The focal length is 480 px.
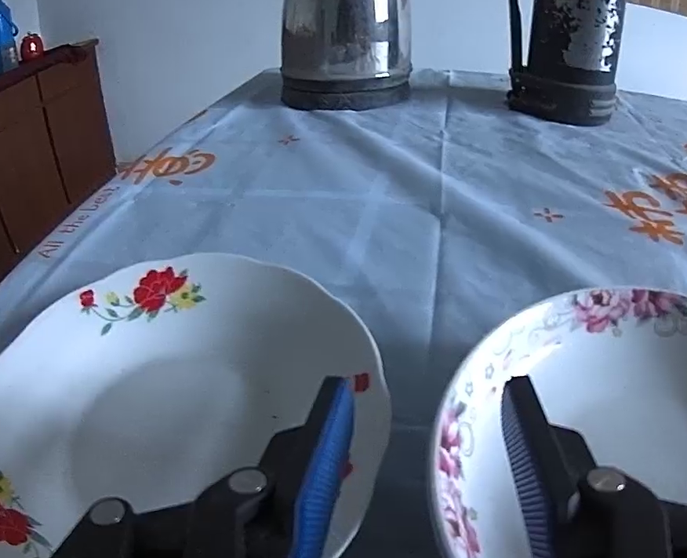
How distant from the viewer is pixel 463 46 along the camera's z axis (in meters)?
1.580

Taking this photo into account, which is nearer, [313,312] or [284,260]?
[313,312]

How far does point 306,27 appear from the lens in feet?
1.580

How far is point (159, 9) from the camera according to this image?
176.9 centimetres

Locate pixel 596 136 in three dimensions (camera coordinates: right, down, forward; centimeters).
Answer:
(25.7, -14.9, 43.0)

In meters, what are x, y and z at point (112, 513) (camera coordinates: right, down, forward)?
(-0.043, 0.041, 0.072)

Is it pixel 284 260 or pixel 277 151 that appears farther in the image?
pixel 277 151

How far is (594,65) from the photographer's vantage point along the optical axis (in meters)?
0.426

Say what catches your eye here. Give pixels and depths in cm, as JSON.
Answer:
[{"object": "red-flowered plate", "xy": [157, 360], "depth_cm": 21.0}]

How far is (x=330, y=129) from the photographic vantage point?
451 millimetres

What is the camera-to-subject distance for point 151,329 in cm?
21.6

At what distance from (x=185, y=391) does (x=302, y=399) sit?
5.4cm

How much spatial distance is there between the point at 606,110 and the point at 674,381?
0.405m

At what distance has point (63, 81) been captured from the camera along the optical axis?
1.772m

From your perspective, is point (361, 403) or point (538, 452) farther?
point (361, 403)

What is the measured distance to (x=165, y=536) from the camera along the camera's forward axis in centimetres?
7.3

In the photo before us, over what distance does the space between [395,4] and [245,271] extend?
0.414 meters
